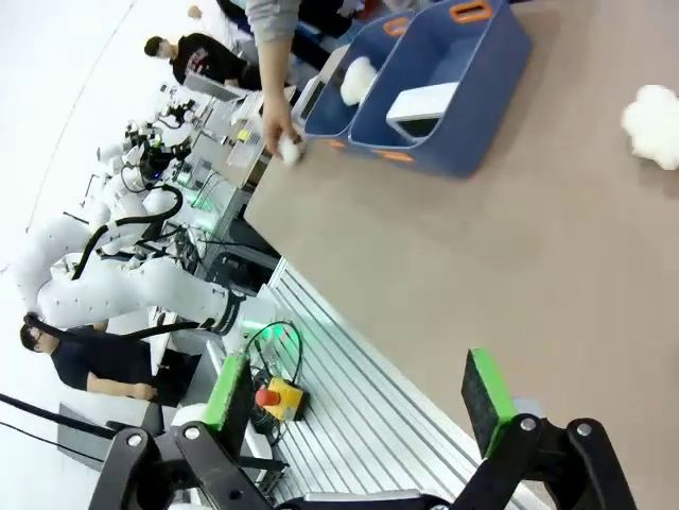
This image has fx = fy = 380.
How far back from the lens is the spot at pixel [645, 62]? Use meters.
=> 0.289
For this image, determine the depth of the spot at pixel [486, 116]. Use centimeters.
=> 42.5
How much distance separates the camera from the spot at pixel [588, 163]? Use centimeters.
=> 33.1
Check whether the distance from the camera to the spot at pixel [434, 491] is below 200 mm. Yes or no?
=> No.
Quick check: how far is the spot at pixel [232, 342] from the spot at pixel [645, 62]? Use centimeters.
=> 105.5
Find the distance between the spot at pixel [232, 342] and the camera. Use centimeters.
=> 100.8
